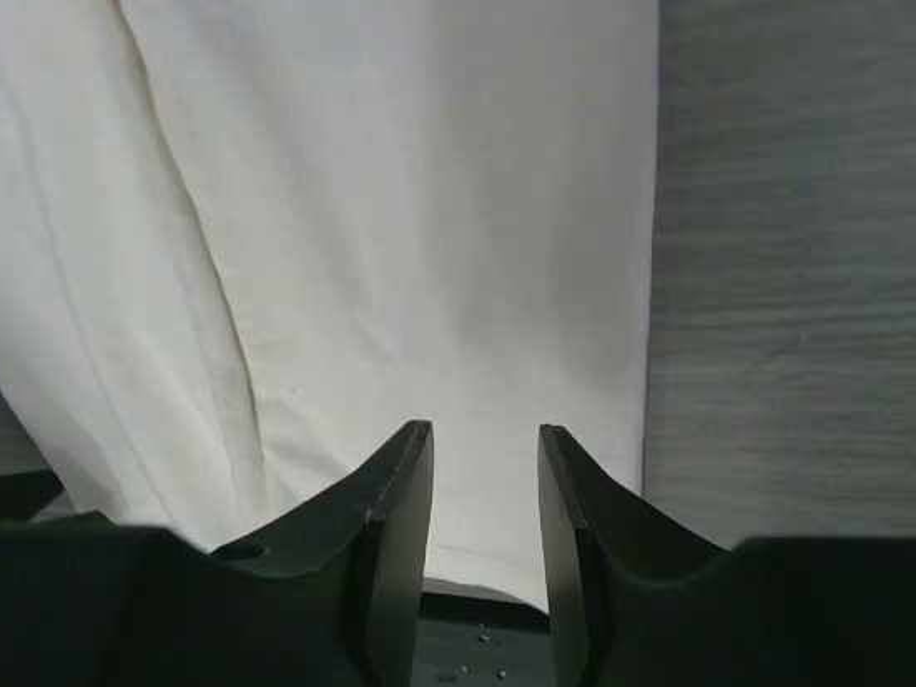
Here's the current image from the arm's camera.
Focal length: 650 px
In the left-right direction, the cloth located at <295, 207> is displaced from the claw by 50 mm to the left.
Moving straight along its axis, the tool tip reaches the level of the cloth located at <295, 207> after 56 mm.
